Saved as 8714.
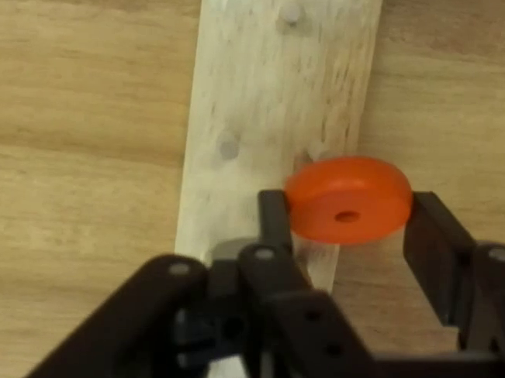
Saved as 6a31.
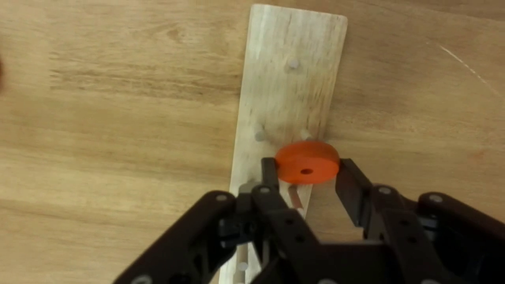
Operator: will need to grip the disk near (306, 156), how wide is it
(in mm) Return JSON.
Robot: {"estimate_mm": 34}
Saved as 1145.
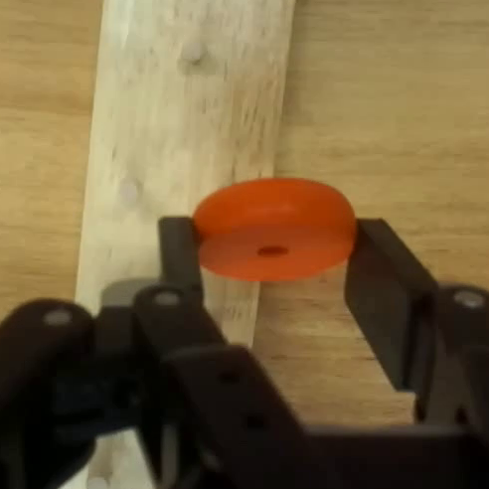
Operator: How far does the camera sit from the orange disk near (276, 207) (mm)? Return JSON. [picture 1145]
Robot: {"estimate_mm": 155}
